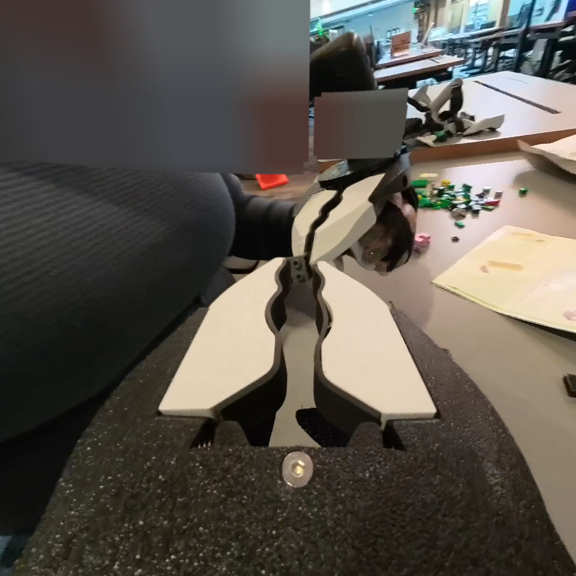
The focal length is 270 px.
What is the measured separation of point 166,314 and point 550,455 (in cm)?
30.1

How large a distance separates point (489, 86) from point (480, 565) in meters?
1.609

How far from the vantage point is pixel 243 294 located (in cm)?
10.2

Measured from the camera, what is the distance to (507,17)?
4.139 meters

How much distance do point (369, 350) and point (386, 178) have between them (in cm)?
14.5

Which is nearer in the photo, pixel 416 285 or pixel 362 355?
pixel 362 355

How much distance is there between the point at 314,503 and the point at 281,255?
369 mm

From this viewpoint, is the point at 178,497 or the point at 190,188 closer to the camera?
the point at 178,497

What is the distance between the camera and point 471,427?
0.059 m

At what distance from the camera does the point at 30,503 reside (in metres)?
0.202

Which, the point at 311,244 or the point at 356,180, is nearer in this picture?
the point at 311,244

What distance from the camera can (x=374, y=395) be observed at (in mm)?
66

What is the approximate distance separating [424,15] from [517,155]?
644.7 centimetres

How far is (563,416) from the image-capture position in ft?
0.633

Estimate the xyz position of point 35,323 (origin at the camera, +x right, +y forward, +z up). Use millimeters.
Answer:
(-134, 151, -18)

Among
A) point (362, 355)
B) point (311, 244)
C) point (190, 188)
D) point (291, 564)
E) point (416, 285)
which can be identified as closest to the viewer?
point (291, 564)

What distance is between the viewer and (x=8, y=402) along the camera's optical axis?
5.98 inches

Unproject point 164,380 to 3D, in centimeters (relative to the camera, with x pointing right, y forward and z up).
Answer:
(-3.1, 7.1, -2.4)

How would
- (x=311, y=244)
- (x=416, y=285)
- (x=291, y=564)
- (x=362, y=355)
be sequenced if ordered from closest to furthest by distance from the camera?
(x=291, y=564), (x=362, y=355), (x=311, y=244), (x=416, y=285)

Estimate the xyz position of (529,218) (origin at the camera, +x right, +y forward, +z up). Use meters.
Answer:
(0.362, 0.384, 0.105)

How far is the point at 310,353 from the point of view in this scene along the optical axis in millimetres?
290

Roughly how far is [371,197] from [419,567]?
0.542 feet

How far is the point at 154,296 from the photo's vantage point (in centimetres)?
21.5
